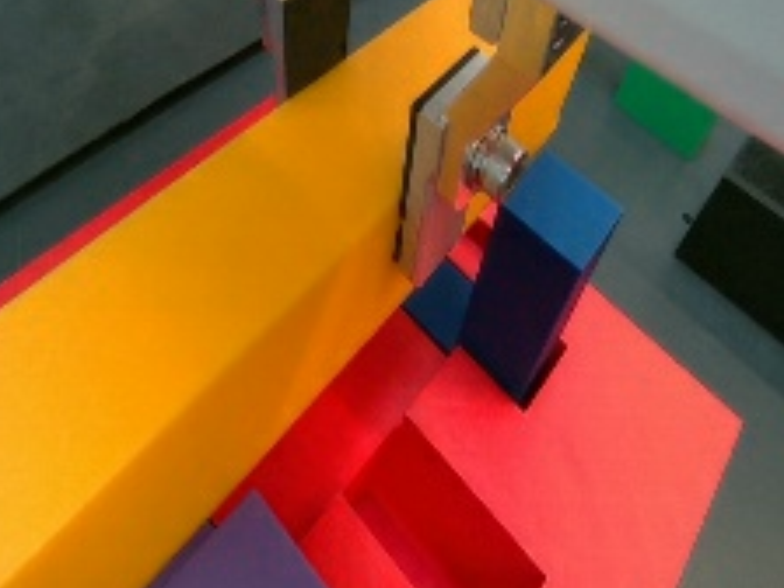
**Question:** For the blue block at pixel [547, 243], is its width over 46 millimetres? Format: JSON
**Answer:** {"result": false}

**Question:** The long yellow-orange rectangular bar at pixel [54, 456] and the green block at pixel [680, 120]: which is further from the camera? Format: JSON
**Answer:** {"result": "green block"}

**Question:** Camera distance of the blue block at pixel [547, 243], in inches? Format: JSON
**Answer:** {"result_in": 6.6}

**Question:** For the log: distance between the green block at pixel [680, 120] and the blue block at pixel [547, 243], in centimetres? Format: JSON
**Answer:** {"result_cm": 27.4}

